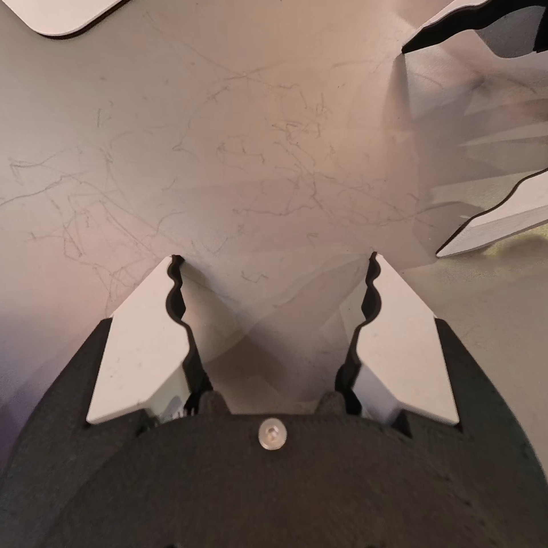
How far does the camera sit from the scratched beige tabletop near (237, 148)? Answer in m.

Approximately 0.162 meters

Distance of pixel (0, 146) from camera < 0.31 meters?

Yes

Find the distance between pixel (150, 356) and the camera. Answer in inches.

Approximately 2.7 inches

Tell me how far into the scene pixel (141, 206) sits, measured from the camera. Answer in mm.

Approximately 154 millimeters

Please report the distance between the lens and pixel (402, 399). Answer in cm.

Approximately 5.9 centimeters

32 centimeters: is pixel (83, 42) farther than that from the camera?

No

